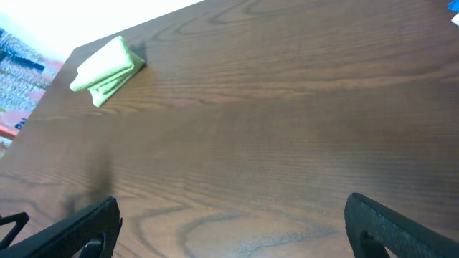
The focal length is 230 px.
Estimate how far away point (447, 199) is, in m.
0.215
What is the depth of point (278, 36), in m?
0.426
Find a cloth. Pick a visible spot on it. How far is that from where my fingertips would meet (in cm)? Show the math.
Where the fingertips would meet: at (226, 213), depth ≈ 9.5 cm
Cloth: at (105, 71), depth ≈ 59.5 cm
Ahead = object depth - fingertip depth = 59.5 - 9.5 = 50.0 cm
Right of the fingertips ≈ -31.3 cm
Down from the fingertips ≈ -18.1 cm
Distance = √(ahead² + right² + down²) = √(50.0² + (-31.3)² + (-18.1)²) = 61.7 cm
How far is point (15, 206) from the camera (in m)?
0.570
